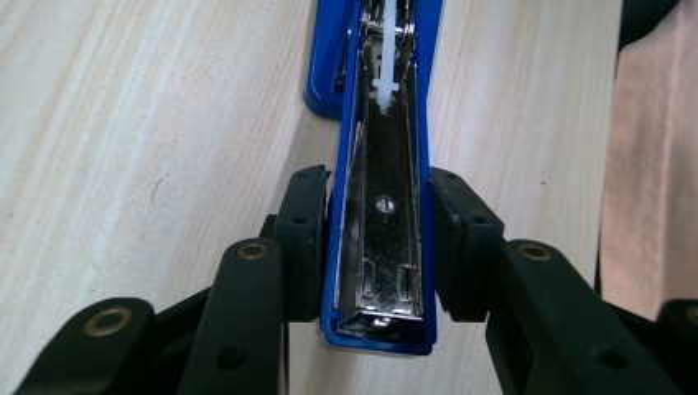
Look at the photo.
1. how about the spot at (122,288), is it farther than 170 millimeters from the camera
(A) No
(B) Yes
(A) No
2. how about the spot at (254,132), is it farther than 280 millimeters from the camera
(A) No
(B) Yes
(A) No
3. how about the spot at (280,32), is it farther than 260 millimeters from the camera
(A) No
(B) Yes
(A) No
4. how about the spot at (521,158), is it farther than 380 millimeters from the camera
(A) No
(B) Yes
(A) No
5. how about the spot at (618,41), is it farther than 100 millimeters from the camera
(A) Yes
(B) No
(A) Yes
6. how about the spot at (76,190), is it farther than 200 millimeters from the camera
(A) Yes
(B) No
(B) No
